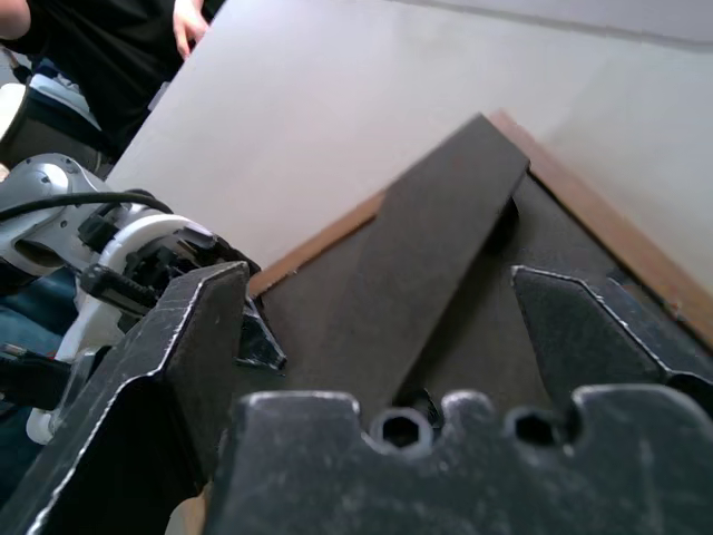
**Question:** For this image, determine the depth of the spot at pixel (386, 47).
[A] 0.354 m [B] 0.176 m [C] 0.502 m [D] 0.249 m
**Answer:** A

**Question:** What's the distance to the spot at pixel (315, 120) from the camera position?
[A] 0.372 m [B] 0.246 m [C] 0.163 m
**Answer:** A

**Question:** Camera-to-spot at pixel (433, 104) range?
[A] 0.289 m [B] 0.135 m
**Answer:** A

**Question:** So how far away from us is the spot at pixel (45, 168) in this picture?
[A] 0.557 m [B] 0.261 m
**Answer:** B

